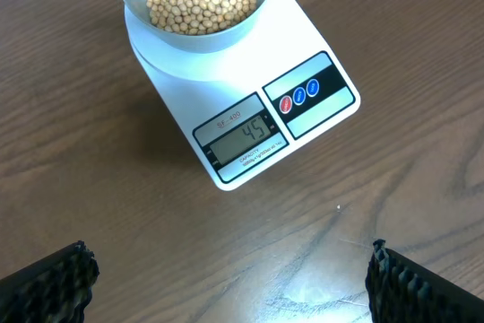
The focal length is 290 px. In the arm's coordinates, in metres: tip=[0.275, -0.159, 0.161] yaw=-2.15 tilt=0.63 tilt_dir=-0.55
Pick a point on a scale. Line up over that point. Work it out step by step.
Scale: at (312, 117)
Spot straight below the gripper: (236, 232)
Offset right in the picture ≈ 0.067 m
Offset up in the picture ≈ 0.101 m
Picture right, in the arm's axes = (cos(yaw), sin(yaw)) = (cos(-2.15), sin(-2.15)) = (-0.547, -0.837)
Picture up, in the arm's axes = (-sin(yaw), cos(yaw)) = (0.837, -0.547)
Move = offset right * picture right + offset up * picture up = 0.067 * (-0.547, -0.837) + 0.101 * (0.837, -0.547) = (0.048, -0.111) m
New position = tip + move = (0.275, -0.159) + (0.048, -0.111) = (0.323, -0.270) m
Distance to move = sqrt(0.048^2 + (-0.111)^2) = 0.121 m
Lined up to begin with (within 0.02 m)? 0.121 >= 0.02, so no
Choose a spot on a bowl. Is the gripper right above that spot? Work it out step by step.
Bowl: at (186, 44)
Spot straight below the gripper: (236, 232)
Offset right in the picture ≈ -0.038 m
Offset up in the picture ≈ 0.142 m
Picture right, in the arm's axes = (cos(yaw), sin(yaw)) = (cos(-2.15), sin(-2.15)) = (-0.547, -0.837)
Picture up, in the arm's axes = (-sin(yaw), cos(yaw)) = (0.837, -0.547)
Move = offset right * picture right + offset up * picture up = -0.038 * (-0.547, -0.837) + 0.142 * (0.837, -0.547) = (0.140, -0.046) m
New position = tip + move = (0.275, -0.159) + (0.140, -0.046) = (0.415, -0.205) m
Distance to move = sqrt(0.140^2 + (-0.046)^2) = 0.147 m
Lined up (within 0.02 m)? 0.147 >= 0.02, so no
